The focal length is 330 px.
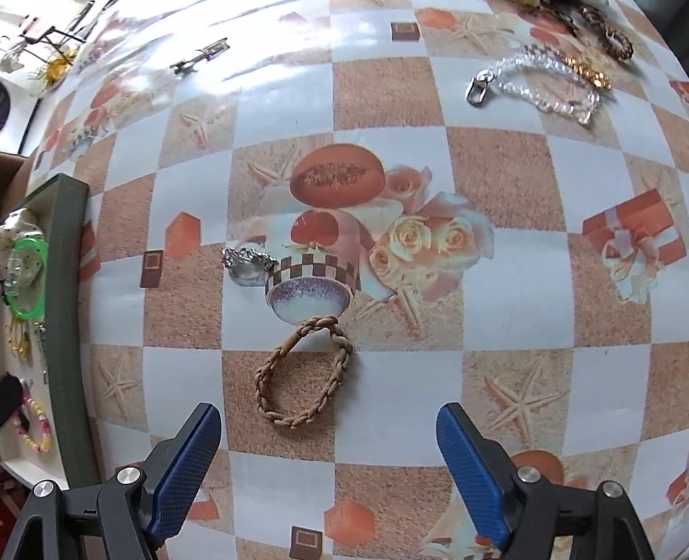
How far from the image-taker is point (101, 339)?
19.9 cm

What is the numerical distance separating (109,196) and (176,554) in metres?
0.30

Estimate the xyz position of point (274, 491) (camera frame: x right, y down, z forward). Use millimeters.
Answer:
(-41, 124, 162)

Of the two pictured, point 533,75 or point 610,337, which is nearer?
point 610,337

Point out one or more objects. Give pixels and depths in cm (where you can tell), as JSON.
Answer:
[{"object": "clear bead chain", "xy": [533, 85]}, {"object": "tan braided bracelet", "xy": [307, 371]}, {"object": "small clip", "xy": [200, 56], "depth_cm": 22.2}]

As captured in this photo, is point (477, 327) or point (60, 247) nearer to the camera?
point (477, 327)

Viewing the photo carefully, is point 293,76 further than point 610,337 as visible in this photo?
Yes

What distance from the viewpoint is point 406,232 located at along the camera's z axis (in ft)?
0.56

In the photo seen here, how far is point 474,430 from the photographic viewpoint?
0.282 ft

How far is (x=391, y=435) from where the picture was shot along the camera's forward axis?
157 mm

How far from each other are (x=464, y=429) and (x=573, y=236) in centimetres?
13.7

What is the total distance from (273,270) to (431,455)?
0.437 feet

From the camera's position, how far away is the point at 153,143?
21.5 cm

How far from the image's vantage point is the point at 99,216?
21.7 centimetres

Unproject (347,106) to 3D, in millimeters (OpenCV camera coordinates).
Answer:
(3, -111, 188)

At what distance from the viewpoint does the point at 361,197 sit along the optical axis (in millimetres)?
178

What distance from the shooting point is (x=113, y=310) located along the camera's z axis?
200 mm

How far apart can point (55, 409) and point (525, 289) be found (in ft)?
1.08
